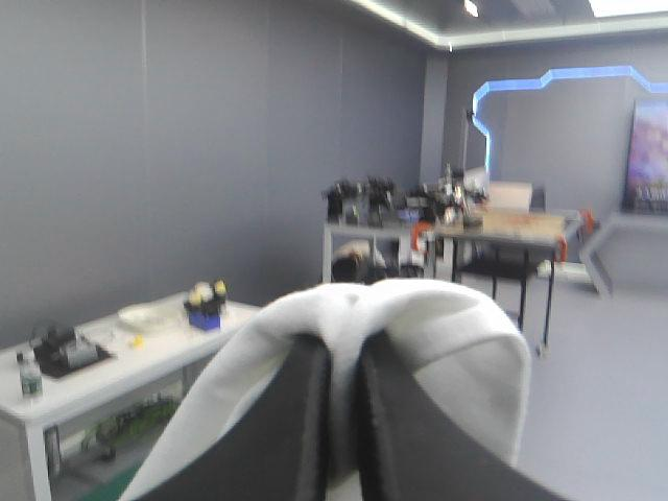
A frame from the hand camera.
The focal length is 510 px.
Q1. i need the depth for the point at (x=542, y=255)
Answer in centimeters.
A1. The estimated depth of the point at (x=542, y=255) from the camera is 292.4 cm.

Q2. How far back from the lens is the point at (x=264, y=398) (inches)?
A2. The point at (x=264, y=398) has a depth from the camera of 3.4 in.

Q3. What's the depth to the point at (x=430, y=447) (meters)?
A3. The distance from the camera to the point at (x=430, y=447) is 0.071 m.

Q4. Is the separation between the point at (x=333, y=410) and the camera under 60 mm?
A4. no

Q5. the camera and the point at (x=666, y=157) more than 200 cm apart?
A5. yes

